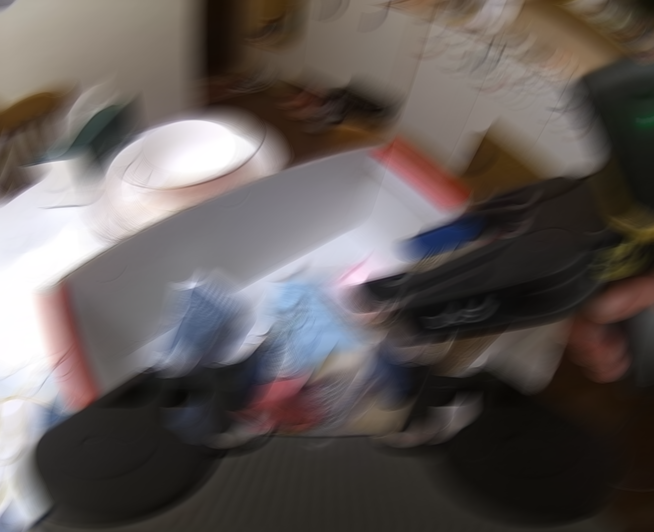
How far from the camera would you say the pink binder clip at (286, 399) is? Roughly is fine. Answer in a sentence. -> The pink binder clip at (286, 399) has a depth from the camera of 16 cm.
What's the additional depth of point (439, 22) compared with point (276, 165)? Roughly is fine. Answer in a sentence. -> How much farther point (439, 22) is than point (276, 165) from the camera: 86 cm.
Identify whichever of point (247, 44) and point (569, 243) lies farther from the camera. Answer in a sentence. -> In terms of distance to the camera, between point (247, 44) and point (569, 243) the larger belongs to point (247, 44).
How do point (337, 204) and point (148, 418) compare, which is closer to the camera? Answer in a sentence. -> Of point (337, 204) and point (148, 418), the shallower in depth is point (148, 418).
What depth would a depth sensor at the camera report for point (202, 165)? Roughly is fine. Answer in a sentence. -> Point (202, 165) appears at a camera distance of 27 cm.
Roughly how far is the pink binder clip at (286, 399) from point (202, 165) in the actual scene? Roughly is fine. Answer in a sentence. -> Going straight from the pink binder clip at (286, 399) to point (202, 165) covers 22 cm.
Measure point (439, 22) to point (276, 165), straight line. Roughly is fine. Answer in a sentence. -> Going straight from point (439, 22) to point (276, 165) covers 166 cm.
